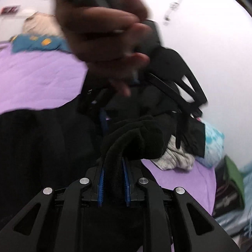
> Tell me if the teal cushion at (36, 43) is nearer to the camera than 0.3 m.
no
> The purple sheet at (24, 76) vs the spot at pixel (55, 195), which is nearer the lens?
It looks like the spot at pixel (55, 195) is nearer.
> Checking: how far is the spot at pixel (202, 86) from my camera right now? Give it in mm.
924 mm or so.
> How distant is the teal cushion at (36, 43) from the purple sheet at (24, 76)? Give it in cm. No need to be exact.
57 cm
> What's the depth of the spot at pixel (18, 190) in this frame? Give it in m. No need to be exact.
Estimated at 0.15 m.
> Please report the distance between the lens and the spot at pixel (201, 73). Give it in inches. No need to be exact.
The spot at pixel (201, 73) sits about 35 in away.
